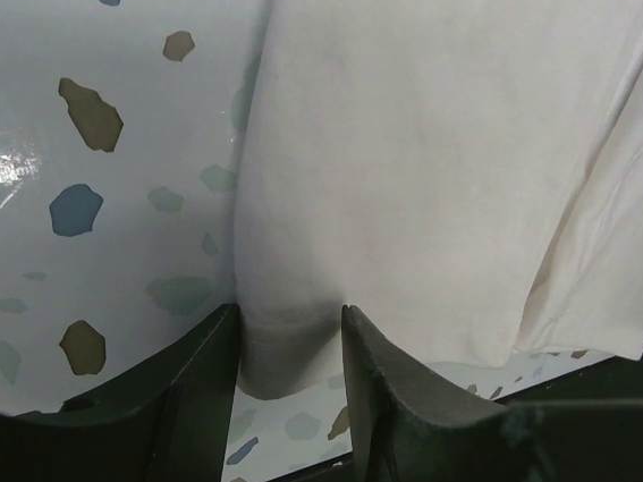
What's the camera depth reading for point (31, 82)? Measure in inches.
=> 4.0
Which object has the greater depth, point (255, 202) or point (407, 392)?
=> point (255, 202)
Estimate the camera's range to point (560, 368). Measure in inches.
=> 10.0
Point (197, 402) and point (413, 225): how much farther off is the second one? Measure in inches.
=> 2.9
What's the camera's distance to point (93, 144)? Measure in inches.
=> 4.5
